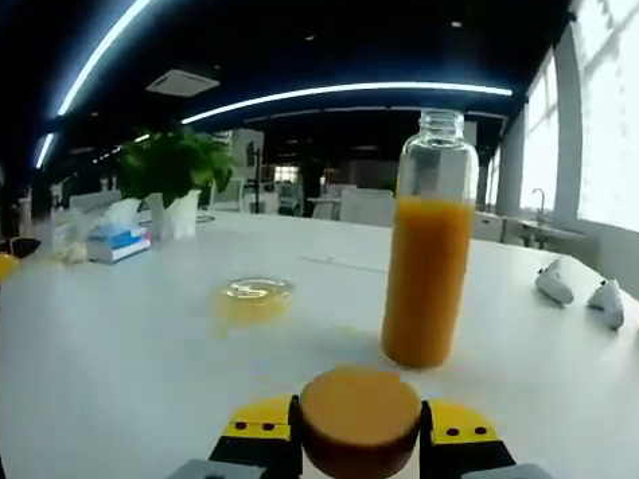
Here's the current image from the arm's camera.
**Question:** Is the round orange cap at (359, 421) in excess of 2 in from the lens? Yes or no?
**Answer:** yes

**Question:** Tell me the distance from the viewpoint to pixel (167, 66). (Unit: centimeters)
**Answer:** 288.3 cm

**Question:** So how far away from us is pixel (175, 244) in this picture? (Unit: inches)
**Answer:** 26.2 in

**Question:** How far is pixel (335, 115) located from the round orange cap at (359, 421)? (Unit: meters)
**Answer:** 5.582 m

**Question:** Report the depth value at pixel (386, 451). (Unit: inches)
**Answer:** 2.8 in

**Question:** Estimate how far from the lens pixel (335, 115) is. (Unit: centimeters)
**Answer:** 509.4 cm

